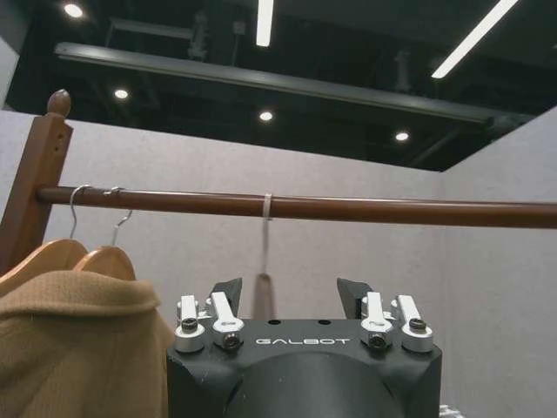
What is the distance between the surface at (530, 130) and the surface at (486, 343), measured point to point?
Around 77.0 centimeters
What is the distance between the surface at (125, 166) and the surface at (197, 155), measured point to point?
Around 41.9 centimeters
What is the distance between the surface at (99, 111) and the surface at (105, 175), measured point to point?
Around 349.1 centimeters
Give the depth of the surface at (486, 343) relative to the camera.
Around 121.1 centimeters
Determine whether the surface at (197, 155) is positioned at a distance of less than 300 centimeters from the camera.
Yes
